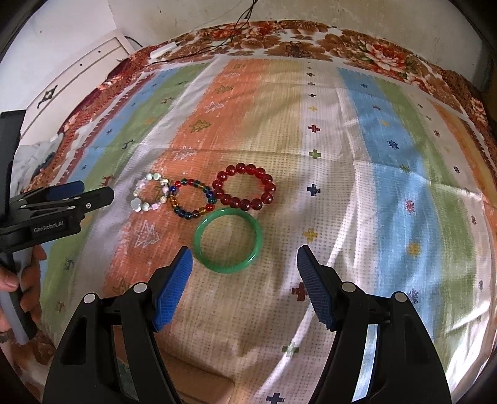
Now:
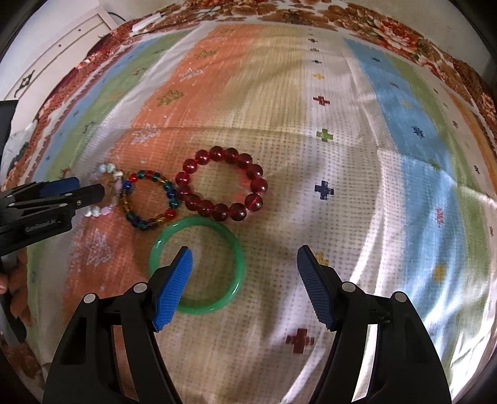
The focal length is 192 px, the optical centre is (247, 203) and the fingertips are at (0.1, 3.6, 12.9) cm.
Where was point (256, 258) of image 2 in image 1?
[269, 233]
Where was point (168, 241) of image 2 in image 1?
[207, 225]
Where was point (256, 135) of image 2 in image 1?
[267, 155]
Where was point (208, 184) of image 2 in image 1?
[235, 188]
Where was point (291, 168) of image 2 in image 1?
[291, 176]
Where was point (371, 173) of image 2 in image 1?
[347, 178]
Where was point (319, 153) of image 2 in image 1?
[310, 167]
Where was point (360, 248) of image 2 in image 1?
[339, 225]
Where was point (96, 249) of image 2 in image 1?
[145, 235]
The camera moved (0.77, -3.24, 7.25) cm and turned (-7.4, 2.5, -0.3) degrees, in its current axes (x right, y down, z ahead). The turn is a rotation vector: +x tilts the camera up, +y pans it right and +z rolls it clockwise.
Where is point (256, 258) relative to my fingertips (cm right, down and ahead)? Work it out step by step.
In image 1: (269, 233)
Lens distortion: small
Corrected for the turn = (269, 233) rotated by (7.4, -2.5, 0.3) degrees = (260, 208)
Parallax in y = 208 - 258 = -50 px
Pixels from centre = 208 - 203 = 5 px
Depth = (focal length · move down - pixels from centre · move ahead) / parallax = (192 · (-3.24) - 5 · 7.25) / (-50) = (-622.08 - 36.25) / (-50) = -658.33 / (-50) = 13.2 cm
Right of the camera = (x - centre x) · depth / focal length = (256 - 247) · 13.2 / 192 = 0.6 cm
Down from the camera = (y - centre y) · depth / focal length = (258 - 203) · 13.2 / 192 = 3.8 cm
From the fingertips = (right, down, depth) - fingertips = (0.6, 3.8, 13.2) - (0.1, 3.6, 12.9) = (0.5, 0.2, 0.3) cm
Between the fingers? yes
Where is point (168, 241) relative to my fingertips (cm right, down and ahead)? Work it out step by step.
In image 1: (207, 225)
Lens distortion: small
Corrected for the turn = (207, 225) rotated by (7.4, -2.5, 0.3) degrees = (198, 200)
Parallax in y = 200 - 241 = -41 px
Pixels from centre = 200 - 203 = -3 px
Depth = (focal length · move down - pixels from centre · move ahead) / parallax = (192 · (-3.24) - (-3) · 7.25) / (-41) = (-622.08 - (-21.75)) / (-41) = -600.33 / (-41) = 14.6 cm
Right of the camera ≈ -6.6 cm
Down from the camera ≈ 3.1 cm
From the fingertips = (right, down, depth) - fingertips = (-6.6, 3.1, 14.6) - (0.1, 3.6, 12.9) = (-6.7, -0.5, 1.7) cm
Between the fingers? no
